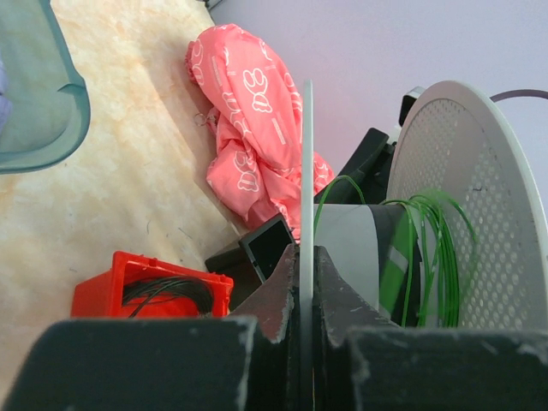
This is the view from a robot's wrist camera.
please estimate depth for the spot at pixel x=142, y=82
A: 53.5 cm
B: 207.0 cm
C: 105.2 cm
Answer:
A
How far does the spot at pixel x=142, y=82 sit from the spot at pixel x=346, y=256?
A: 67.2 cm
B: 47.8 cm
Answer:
B
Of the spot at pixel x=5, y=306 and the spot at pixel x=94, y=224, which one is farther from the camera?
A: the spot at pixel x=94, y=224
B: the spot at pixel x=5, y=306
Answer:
A
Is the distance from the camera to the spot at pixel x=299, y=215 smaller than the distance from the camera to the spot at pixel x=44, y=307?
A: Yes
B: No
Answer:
B
